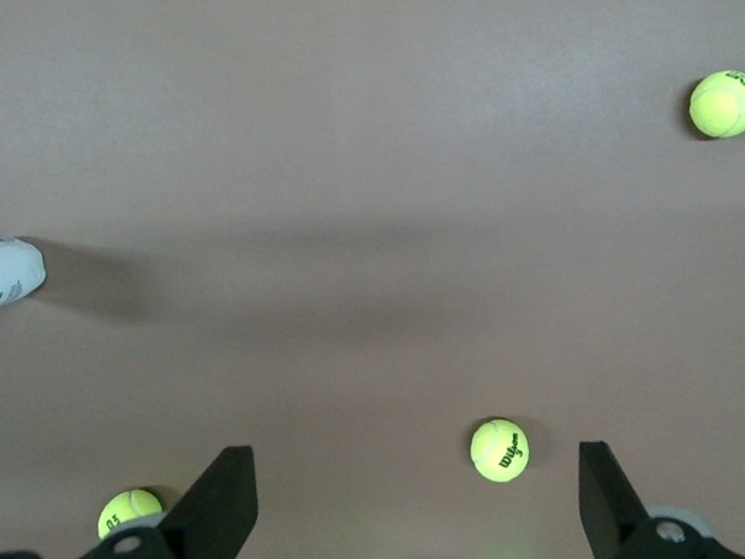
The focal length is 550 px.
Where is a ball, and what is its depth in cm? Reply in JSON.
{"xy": [499, 451], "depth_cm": 62.0}
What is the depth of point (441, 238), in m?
0.632
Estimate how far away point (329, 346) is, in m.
0.659
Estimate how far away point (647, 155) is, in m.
0.609
